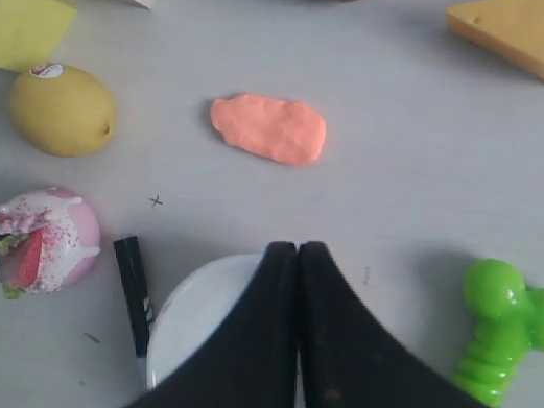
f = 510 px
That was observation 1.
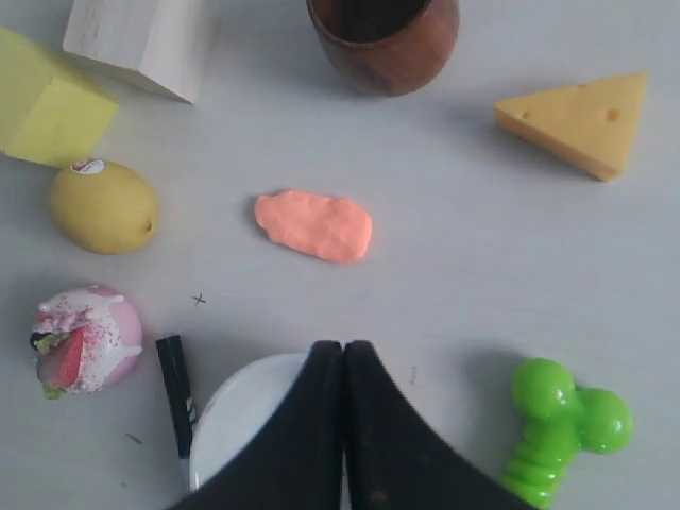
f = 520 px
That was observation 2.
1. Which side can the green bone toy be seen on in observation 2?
Right.
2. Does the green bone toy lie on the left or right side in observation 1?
Right.
